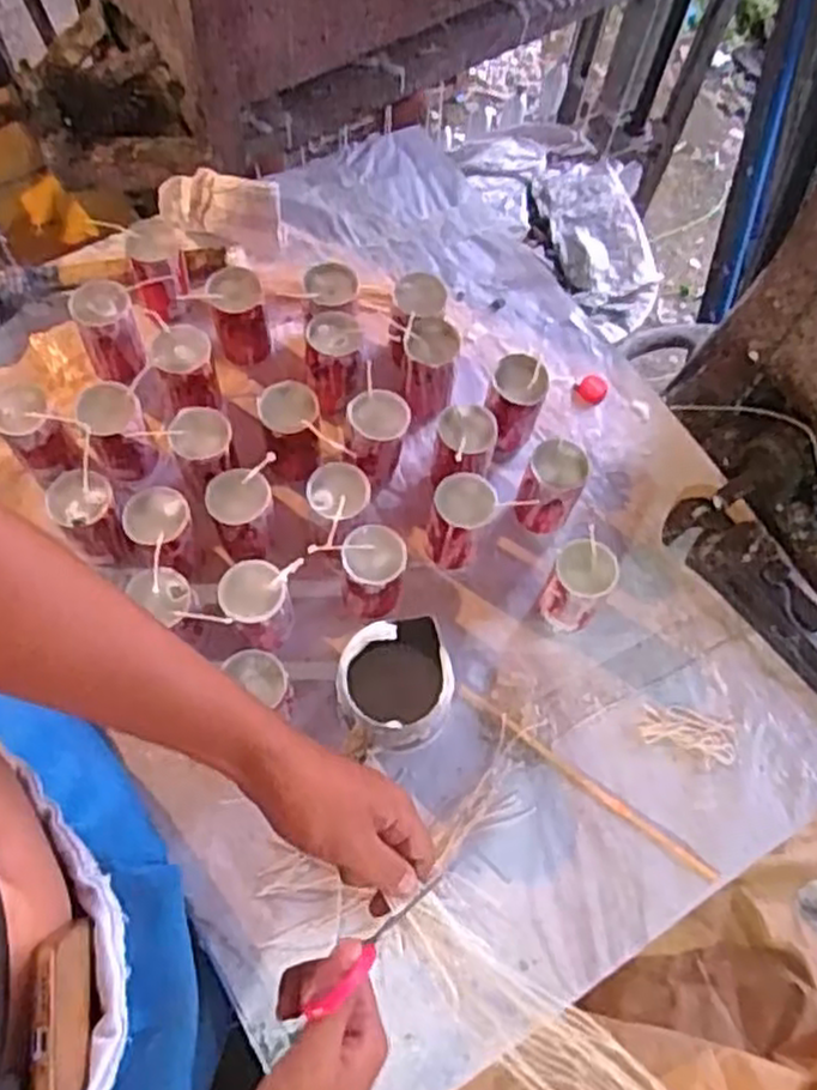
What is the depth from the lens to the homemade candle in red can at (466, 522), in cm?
74.5
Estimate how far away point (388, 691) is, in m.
0.63
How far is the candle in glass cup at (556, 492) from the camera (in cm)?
76.4
